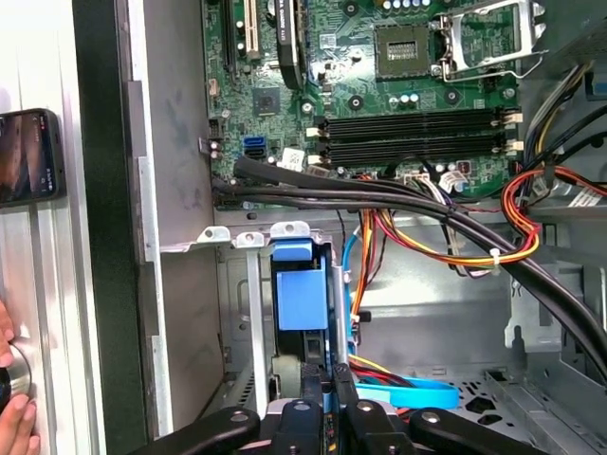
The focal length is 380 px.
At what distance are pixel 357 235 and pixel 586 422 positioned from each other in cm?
18.5

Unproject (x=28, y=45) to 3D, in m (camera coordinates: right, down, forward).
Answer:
(-0.246, -0.166, 0.332)

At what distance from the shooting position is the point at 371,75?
0.297 metres

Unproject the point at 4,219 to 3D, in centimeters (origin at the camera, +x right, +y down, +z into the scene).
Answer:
(-27.6, -1.1, 34.2)

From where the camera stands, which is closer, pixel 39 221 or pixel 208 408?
pixel 208 408

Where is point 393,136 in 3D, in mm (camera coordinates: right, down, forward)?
(70, -75, 294)

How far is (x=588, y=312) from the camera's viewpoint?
0.190 metres

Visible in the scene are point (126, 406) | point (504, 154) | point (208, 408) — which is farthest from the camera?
point (504, 154)

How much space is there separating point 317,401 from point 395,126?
0.743 feet

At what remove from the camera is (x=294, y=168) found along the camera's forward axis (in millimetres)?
235

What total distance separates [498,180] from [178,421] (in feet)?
0.919

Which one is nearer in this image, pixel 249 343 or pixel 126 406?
pixel 126 406

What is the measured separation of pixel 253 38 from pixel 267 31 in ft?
0.065

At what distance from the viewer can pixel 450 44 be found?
28.5 centimetres

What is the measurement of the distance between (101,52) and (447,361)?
12.66 inches

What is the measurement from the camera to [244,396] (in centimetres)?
26.5

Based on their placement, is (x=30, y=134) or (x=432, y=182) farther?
(x=30, y=134)

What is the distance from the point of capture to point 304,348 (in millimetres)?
170

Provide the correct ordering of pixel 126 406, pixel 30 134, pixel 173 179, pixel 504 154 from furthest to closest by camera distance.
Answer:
pixel 30 134 > pixel 504 154 > pixel 173 179 > pixel 126 406

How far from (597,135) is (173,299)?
33.9cm

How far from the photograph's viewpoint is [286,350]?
17.0 cm

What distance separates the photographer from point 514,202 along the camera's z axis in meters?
0.264

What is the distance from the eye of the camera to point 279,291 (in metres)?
0.164
